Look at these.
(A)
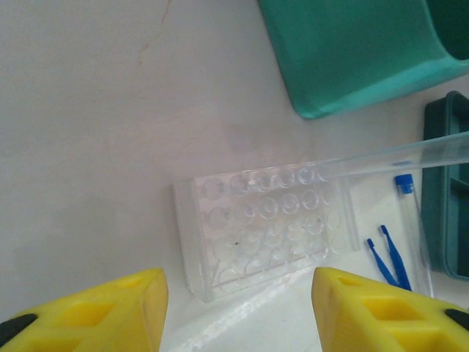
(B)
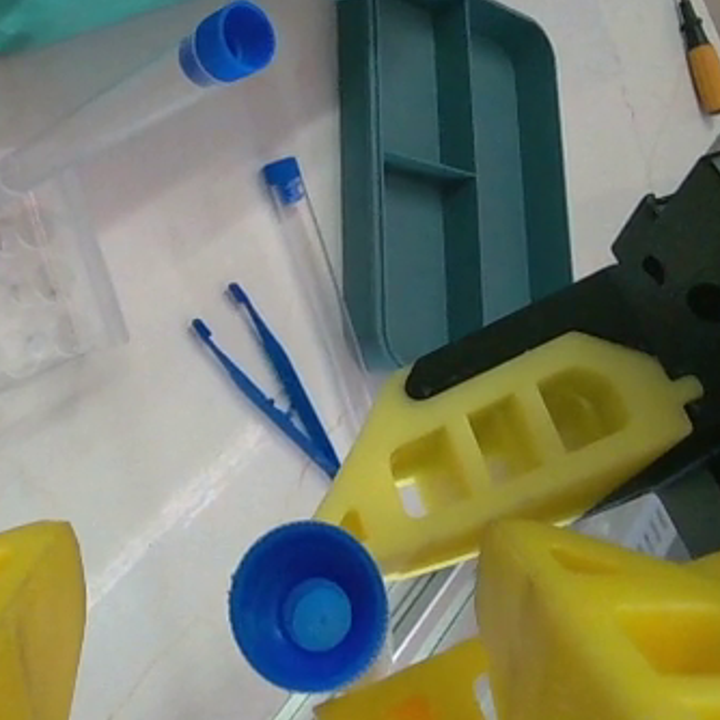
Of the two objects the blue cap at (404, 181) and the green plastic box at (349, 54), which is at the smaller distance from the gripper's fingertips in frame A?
The green plastic box.
